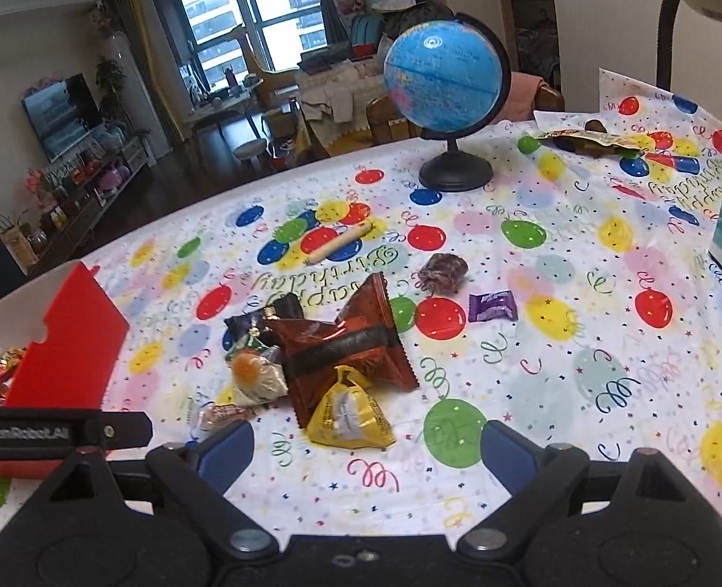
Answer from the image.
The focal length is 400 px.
How much distance separates the camera from the purple sweet @ (493, 307) (cm)? approx. 31.4 cm
distance from camera to the yellow pouch @ (348, 415) (cm)? approx. 23.6 cm
Could you estimate how far the spot at pixel (605, 263) is from the camera (cm)? approx. 31.9 cm
Judging from the image, how far is the spot at pixel (676, 420) from the brown foil bag @ (346, 342) (cm)? approx. 23.6 cm
How far into the scene is the brown foil bag @ (346, 342), counting from the camera (cm)? approx. 25.6 cm
between the spot at pixel (492, 226) and the spot at pixel (443, 376) which is further from camera the spot at pixel (492, 226)
Find the depth of the spot at pixel (676, 420). I need it in cm. approx. 19.8 cm
